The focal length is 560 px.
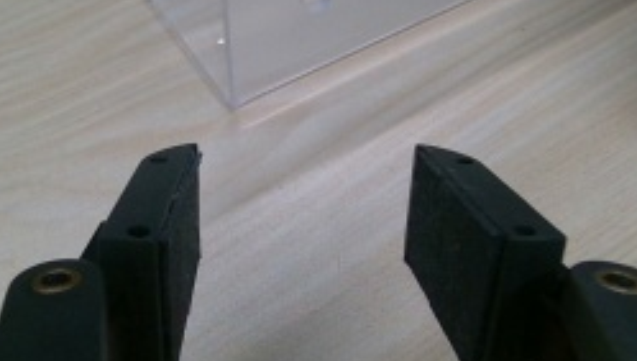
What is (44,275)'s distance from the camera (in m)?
0.07

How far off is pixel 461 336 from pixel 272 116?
101mm

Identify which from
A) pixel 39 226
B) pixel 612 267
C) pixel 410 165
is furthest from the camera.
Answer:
pixel 410 165

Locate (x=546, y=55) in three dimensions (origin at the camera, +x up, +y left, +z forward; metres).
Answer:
(0.042, -0.076, 0.194)

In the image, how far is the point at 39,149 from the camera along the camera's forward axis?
15.8cm

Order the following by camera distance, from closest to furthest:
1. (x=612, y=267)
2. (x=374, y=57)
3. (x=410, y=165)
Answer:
(x=612, y=267)
(x=410, y=165)
(x=374, y=57)

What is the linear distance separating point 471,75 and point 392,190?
54 millimetres

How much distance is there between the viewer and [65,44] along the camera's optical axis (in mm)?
181

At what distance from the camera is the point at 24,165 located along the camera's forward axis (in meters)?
0.15

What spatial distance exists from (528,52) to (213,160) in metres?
0.11

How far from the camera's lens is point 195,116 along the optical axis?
16.9 centimetres

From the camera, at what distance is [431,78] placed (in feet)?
0.61

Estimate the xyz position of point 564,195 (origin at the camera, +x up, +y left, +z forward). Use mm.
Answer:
(-4, -69, 164)

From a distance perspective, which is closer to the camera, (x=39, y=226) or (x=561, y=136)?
(x=39, y=226)

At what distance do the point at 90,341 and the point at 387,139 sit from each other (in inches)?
4.84

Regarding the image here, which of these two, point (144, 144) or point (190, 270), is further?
point (144, 144)

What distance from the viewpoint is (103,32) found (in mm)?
185

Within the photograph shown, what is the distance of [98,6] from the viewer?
192 mm

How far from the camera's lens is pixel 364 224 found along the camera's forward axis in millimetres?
153

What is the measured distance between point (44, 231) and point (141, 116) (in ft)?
0.15

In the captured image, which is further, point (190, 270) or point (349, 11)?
point (349, 11)

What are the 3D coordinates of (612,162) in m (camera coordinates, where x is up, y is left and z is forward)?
(0.005, -0.086, 0.172)

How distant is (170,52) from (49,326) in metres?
0.14
